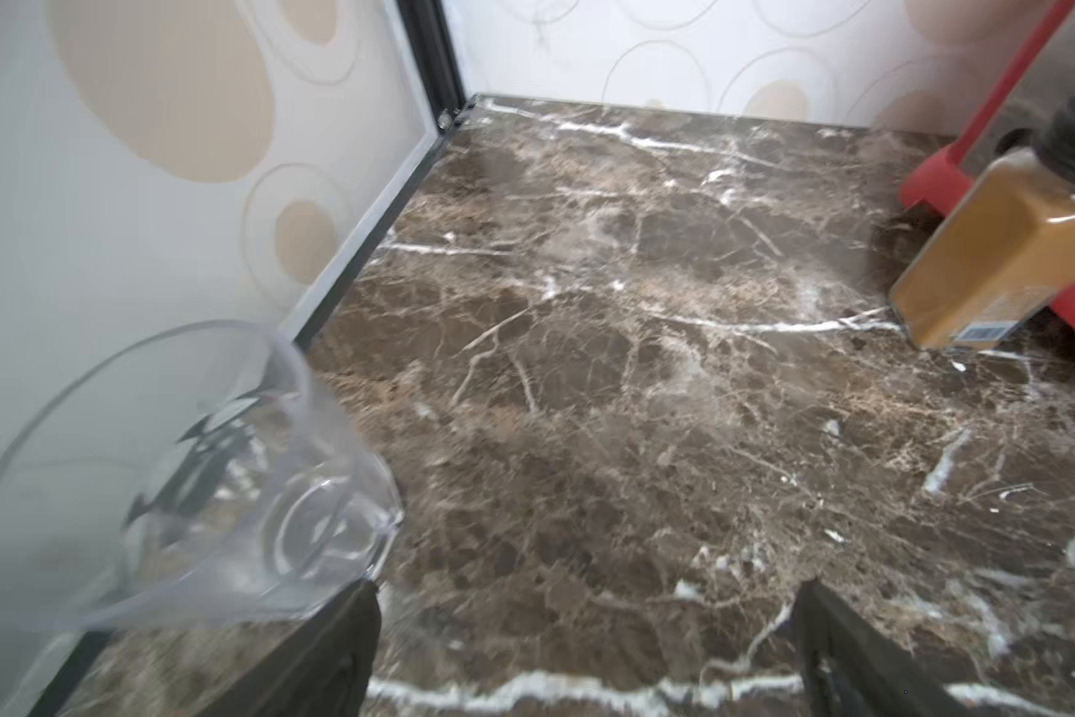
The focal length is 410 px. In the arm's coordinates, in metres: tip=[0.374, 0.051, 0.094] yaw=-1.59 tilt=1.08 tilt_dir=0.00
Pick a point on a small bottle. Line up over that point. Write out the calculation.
Small bottle: pixel (1056, 204)
Going straight down, the gripper lands at: (595, 633)
Offset right in the picture ≈ 0.178 m
Offset up in the picture ≈ 0.122 m
Picture right, in the arm's axes = (cos(yaw), sin(yaw)) = (cos(-1.59), sin(-1.59)) = (-0.019, -1.000)
Picture up, in the arm's axes = (-sin(yaw), cos(yaw)) = (1.000, -0.019)
Move = offset right × picture right + offset up × picture up = 0.178 × (-0.019, -1.000) + 0.122 × (1.000, -0.019) = (0.119, -0.180) m
Goal = tip + move = (0.374, 0.051) + (0.119, -0.180) = (0.493, -0.129) m
Distance to move = √(0.119² + (-0.180)²) = 0.216 m
Lined up to begin with (within 0.02 m)? 0.216 ≥ 0.02, so no
